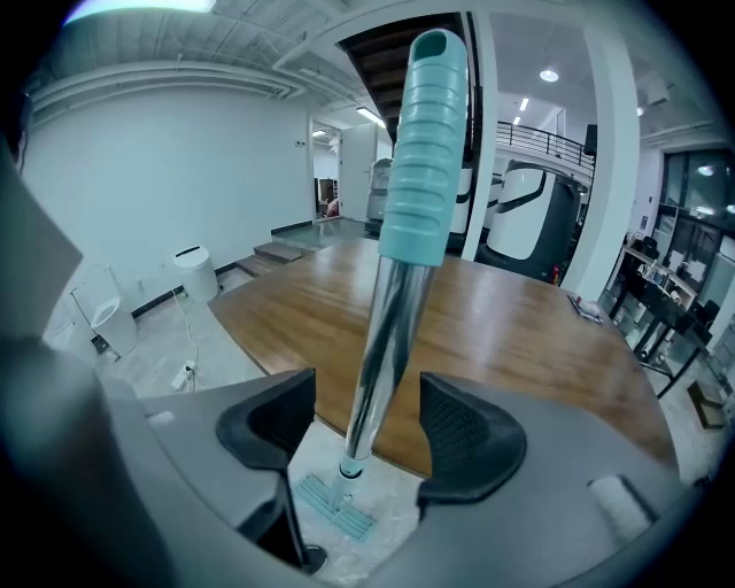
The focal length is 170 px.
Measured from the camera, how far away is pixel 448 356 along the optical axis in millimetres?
220

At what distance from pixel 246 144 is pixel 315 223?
1878 millimetres

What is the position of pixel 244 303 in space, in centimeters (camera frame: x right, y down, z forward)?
(-25.1, 3.7, 31.3)

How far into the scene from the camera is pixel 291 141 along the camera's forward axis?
2241mm

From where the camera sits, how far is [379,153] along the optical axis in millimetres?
2903

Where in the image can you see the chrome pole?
(384,343)

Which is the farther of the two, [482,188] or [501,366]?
[482,188]

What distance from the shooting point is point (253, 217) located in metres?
2.217

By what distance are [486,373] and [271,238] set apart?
121.17 inches

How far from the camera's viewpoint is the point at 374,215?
242.5 cm

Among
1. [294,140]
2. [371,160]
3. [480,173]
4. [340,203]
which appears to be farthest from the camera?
[340,203]

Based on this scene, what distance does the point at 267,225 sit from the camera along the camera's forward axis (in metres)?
2.452

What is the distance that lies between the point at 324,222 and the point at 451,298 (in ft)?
11.706

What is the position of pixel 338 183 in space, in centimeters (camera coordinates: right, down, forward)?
(-63.7, -235.0, 360.1)

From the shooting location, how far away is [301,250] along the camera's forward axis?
2140 mm

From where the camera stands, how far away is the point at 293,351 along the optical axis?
0.223 metres

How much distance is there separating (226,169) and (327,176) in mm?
3898

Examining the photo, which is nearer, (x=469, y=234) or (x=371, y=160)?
(x=469, y=234)
